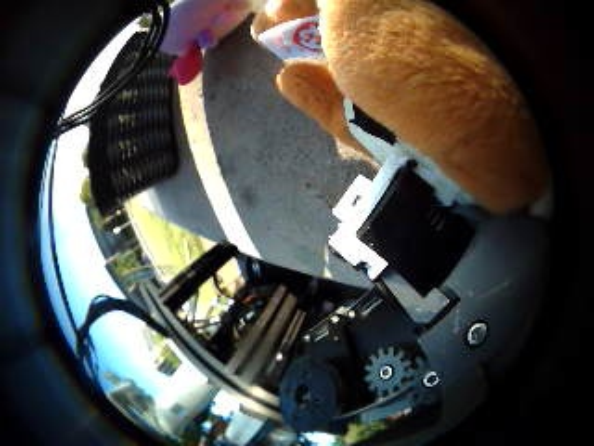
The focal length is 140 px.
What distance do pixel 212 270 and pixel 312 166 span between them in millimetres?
362

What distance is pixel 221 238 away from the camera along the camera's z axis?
0.739 ft

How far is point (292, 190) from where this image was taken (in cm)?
12.8

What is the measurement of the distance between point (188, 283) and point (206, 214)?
19.3cm

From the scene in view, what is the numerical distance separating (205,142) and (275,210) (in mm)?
123

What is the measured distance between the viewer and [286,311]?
0.222 meters

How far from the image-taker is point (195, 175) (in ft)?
0.571

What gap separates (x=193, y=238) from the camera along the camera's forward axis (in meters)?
1.515

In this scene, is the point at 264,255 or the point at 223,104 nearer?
the point at 223,104

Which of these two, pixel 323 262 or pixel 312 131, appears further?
pixel 323 262

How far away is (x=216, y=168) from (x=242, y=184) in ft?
0.146

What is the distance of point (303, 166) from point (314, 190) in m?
0.022

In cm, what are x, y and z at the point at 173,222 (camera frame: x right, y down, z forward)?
(-33.8, 0.6, 31.0)

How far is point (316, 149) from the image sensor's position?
3.99 inches

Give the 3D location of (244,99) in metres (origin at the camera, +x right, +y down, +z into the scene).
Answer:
(-0.048, -0.111, 0.099)

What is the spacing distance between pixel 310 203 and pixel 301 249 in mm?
60

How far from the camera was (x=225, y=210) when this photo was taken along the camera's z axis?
0.182m

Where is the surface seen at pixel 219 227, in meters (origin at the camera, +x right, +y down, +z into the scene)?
(-0.122, 0.012, 0.210)

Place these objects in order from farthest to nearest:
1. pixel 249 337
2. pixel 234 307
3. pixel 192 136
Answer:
pixel 234 307, pixel 249 337, pixel 192 136

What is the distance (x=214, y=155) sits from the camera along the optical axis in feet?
0.467

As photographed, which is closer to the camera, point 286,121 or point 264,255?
point 286,121

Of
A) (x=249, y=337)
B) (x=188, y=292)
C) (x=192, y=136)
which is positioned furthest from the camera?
(x=188, y=292)

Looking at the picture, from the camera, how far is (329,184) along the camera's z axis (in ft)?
0.365
